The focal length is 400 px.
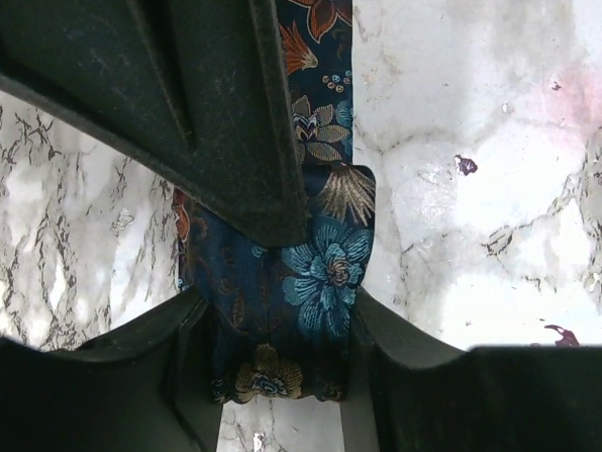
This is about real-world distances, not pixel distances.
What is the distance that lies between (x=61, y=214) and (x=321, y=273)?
12.1 cm

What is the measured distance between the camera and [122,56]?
0.080 metres

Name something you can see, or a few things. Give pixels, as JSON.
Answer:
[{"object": "floral tie", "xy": [326, 272]}]

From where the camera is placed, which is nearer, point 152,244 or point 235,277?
point 235,277

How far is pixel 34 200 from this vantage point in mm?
164

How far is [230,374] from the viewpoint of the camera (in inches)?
4.35

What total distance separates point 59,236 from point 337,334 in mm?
128

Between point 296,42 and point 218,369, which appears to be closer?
point 218,369

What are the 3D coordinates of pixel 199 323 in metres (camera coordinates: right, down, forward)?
(-0.023, 0.022, 0.088)

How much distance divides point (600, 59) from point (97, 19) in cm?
18.5

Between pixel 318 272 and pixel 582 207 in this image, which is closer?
pixel 318 272

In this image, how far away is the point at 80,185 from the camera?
0.537 ft

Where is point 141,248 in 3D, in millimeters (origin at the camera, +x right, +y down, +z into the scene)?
(-65, 9, 161)

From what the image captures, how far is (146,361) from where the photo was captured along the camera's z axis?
64mm

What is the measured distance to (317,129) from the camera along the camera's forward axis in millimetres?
136

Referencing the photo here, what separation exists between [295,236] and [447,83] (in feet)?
0.339

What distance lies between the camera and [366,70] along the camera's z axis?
163 mm

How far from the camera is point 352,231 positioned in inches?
4.23
